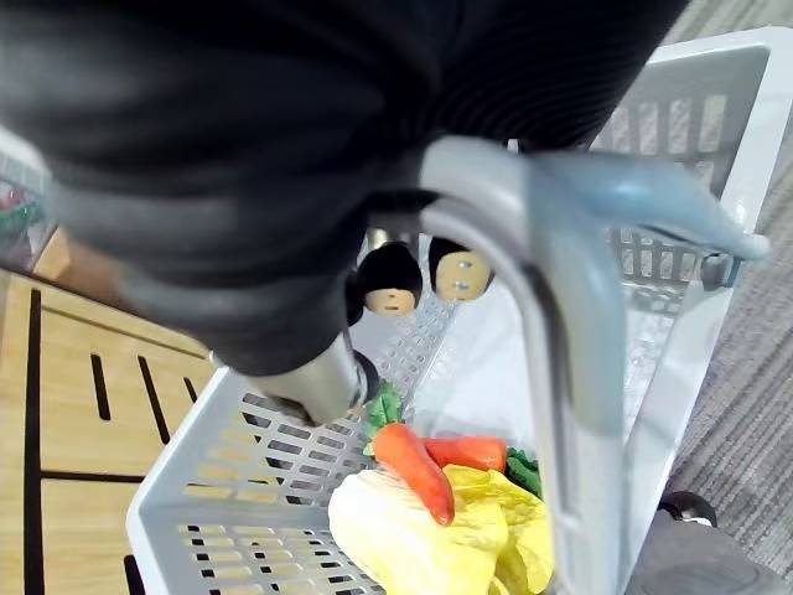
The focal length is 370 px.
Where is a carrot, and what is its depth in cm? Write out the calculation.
Position in the image: (411, 455)
Edges: (380, 430), (454, 506)
Apparent span = sqrt((454 - 380)^2 + (506 - 430)^2) = 106 px
Real span: about 8.8 cm
Distance = focal length * real span / apparent span = 370 * 8.8 / 106 = 30.7 cm
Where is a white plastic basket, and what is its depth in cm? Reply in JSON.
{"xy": [245, 474], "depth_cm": 30.3}
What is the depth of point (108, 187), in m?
0.047
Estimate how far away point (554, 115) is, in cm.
6.6
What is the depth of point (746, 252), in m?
0.124
